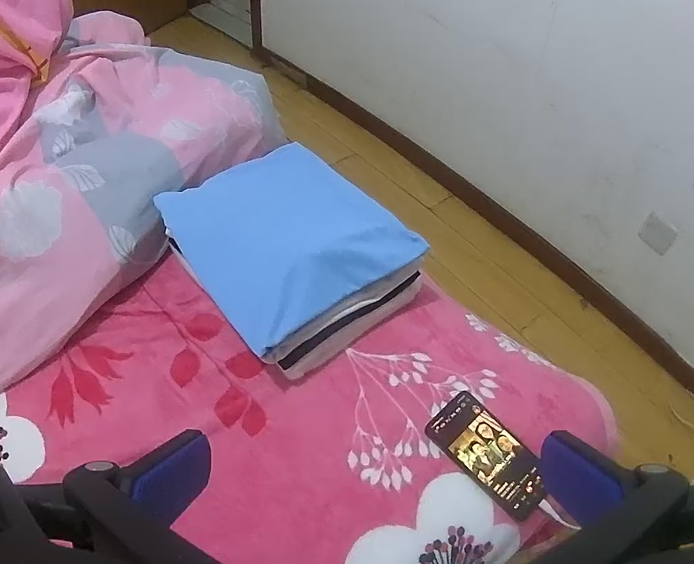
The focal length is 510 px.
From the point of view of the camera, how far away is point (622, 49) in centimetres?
93.2

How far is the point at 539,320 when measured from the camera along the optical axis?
4.356 feet

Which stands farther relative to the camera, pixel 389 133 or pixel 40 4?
pixel 389 133

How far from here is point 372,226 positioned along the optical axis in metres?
0.635

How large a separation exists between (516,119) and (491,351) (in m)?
0.844

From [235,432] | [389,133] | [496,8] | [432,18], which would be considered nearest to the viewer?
[235,432]

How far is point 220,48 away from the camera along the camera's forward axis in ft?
7.317

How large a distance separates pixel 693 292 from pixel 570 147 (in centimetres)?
48.2

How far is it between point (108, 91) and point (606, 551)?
91.8 centimetres

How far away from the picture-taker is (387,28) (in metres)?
1.475

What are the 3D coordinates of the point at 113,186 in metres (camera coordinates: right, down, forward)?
(-0.322, -0.134, 0.654)

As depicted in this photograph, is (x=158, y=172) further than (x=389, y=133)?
No

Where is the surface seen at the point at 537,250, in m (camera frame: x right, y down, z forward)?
(0.553, -0.098, 1.436)

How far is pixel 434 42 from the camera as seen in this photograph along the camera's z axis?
4.452 feet

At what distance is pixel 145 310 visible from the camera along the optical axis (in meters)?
0.684

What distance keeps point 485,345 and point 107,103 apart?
71.3cm

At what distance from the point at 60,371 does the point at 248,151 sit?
45.5cm

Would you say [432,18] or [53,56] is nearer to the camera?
[53,56]

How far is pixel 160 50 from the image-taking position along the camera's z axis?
2.918ft

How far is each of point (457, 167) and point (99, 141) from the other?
113.1cm

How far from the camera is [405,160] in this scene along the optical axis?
5.590 feet

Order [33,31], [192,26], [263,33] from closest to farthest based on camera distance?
1. [33,31]
2. [263,33]
3. [192,26]

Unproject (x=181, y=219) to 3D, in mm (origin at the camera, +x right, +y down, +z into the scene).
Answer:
(-218, -84, 659)
